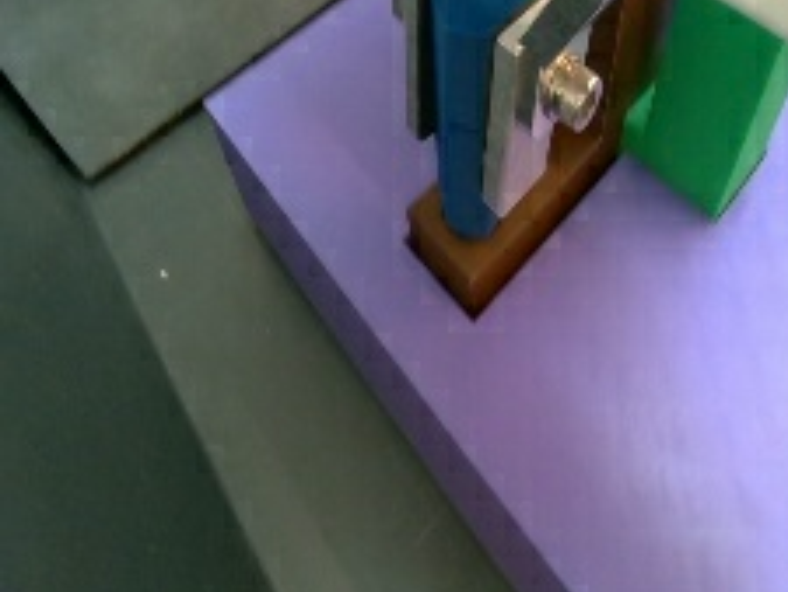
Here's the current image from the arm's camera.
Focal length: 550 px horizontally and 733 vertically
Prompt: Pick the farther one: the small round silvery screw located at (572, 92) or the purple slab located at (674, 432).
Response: The purple slab

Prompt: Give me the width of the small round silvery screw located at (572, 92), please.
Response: ~13 millimetres

